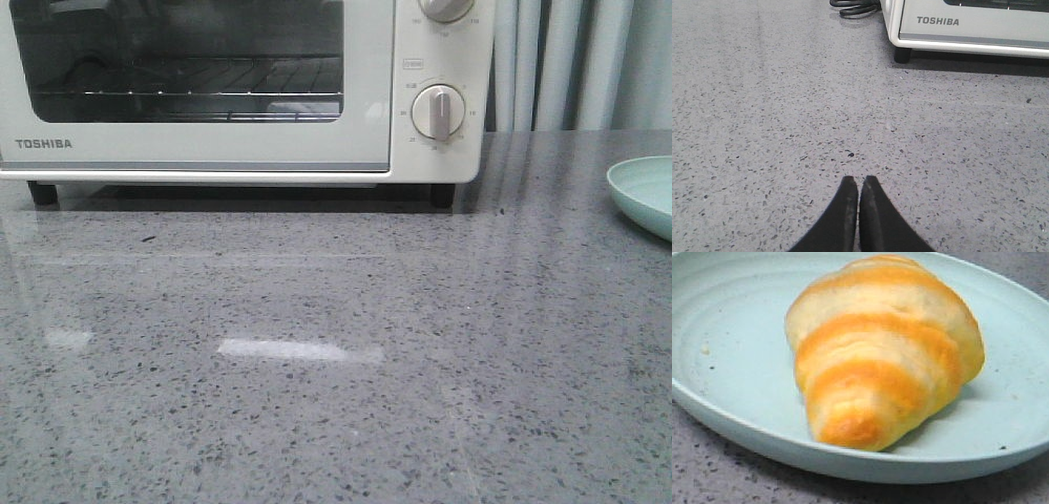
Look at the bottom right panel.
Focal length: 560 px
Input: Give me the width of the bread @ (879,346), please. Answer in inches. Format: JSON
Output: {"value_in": 3.0}
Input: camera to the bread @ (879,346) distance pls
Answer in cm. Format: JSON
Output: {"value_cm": 20.8}
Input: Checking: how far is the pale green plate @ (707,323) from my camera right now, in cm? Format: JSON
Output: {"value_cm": 26.6}
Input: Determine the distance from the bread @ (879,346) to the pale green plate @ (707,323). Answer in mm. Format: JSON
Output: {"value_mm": 100}
